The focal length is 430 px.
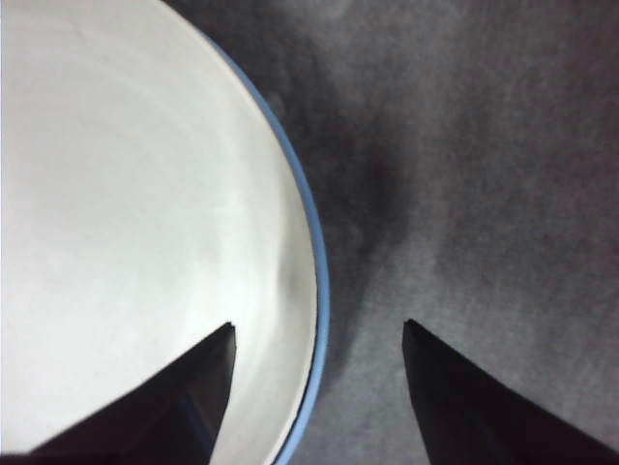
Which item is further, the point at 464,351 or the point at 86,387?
the point at 86,387

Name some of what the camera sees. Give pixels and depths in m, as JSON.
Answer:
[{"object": "white plate", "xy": [135, 223], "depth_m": 0.162}, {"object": "desk", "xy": [483, 145], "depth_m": 0.141}]

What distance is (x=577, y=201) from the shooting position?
0.451ft

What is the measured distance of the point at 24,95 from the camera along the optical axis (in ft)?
0.541

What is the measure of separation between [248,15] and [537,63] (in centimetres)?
9.5

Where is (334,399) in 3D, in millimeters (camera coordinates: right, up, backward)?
(6, -60, -156)

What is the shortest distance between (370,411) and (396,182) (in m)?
0.080

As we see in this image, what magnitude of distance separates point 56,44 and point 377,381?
6.57 inches

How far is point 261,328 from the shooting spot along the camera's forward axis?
15.7 centimetres

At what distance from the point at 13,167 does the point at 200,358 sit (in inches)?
4.98

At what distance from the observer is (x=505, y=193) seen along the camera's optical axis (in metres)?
0.141

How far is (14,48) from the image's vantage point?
162mm

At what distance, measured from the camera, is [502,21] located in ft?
0.449

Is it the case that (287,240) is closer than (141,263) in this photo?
Yes

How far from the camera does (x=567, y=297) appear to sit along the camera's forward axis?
0.140m

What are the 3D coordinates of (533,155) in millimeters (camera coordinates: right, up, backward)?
(68, 24, -138)

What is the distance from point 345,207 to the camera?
150mm

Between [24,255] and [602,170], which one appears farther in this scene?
[24,255]
